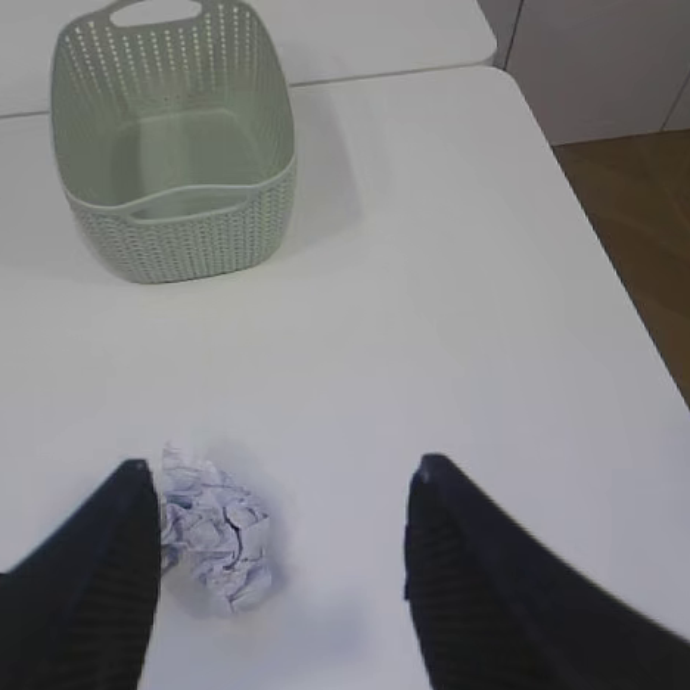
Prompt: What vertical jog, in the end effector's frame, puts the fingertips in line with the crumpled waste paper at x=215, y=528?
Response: Down 171mm.

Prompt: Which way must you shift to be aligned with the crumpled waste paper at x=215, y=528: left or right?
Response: Left.

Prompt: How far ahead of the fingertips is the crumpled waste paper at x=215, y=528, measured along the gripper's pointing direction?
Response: 192mm.

